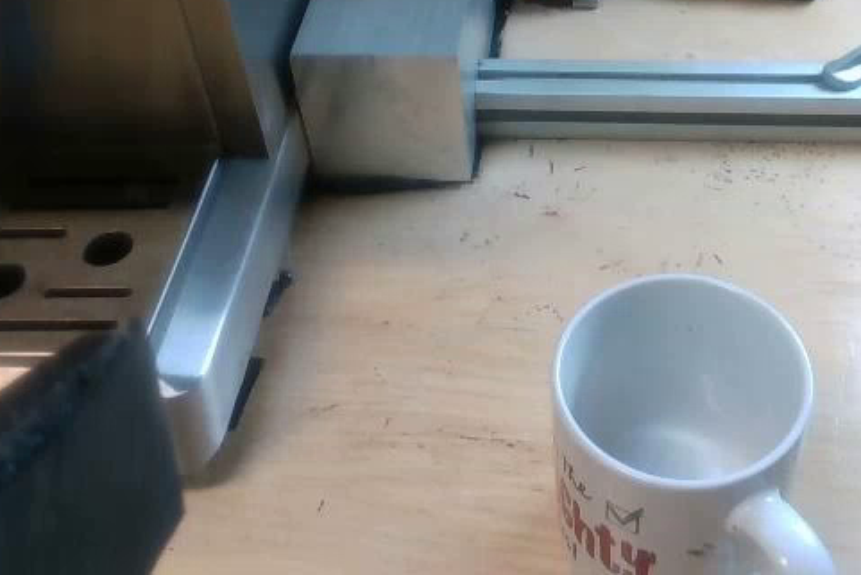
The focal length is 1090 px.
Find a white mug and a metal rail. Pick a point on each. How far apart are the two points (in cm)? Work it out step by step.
White mug: pixel (684, 407), depth: about 42.8 cm
Metal rail: pixel (707, 94), depth: about 56.1 cm
Difference in the image plane: about 13.4 cm
Depth difference = 56.1 - 42.8 = 13.3 cm
Distance = sqrt(difference in the image plane^2 + depth difference^2) = sqrt(13.4^2 + 13.3^2) = 18.9 cm
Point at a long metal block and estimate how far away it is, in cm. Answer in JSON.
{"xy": [394, 20], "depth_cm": 52.4}
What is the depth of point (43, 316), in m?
0.425
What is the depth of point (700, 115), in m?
0.569
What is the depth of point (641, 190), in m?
0.550
